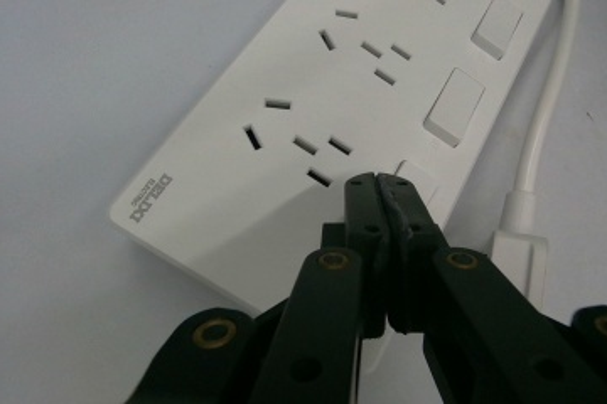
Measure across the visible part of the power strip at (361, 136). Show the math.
True size ≈ 8.4 cm
Edge pixels: (250, 44), (451, 211)
Size in the image = √((451 - 250)² + (211 - 44)²) = 261 px
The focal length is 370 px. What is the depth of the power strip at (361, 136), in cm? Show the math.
Distance = focal length × true size / size in the image = 370 × 8.4 / 261 = 11.9 cm
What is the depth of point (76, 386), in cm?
10.6
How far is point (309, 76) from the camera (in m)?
0.118
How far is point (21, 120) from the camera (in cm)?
11.8
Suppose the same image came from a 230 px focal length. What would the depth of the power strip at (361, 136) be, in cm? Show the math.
Distance = focal length × true size / size in the image = 230 × 8.4 / 261 = 7.4 cm
